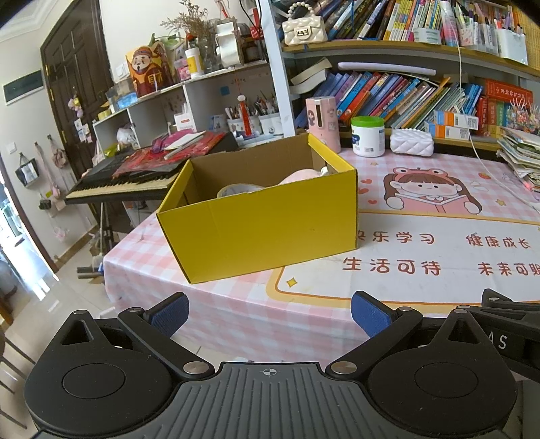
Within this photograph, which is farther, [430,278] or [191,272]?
[191,272]

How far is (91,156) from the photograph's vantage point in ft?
5.633

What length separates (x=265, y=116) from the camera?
3.046 feet

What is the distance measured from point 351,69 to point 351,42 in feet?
0.317

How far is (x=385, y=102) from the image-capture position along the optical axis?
2.157 ft

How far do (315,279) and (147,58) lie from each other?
1078 millimetres

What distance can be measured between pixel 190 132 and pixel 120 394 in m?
1.030

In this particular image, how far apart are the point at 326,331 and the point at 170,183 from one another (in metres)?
0.607

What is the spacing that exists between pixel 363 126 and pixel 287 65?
13.97 inches

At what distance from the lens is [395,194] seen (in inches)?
17.49

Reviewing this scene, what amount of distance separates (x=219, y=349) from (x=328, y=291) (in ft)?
0.854

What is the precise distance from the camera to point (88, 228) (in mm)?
2184

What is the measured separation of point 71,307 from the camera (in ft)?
4.676

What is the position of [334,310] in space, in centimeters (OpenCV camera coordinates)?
(7.0, 8.6, 26.6)

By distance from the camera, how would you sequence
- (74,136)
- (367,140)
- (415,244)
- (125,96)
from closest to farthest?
(415,244)
(367,140)
(125,96)
(74,136)

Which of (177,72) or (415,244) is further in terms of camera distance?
(177,72)

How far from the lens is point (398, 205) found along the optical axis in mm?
413

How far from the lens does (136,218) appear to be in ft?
4.676

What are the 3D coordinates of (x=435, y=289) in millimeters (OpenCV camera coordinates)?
(198, 68, 252)

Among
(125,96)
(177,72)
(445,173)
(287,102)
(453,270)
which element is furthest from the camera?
(125,96)

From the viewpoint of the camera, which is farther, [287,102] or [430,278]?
[287,102]

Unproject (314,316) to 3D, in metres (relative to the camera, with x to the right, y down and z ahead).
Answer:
(0.047, 0.092, 0.267)

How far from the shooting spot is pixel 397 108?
65.4cm
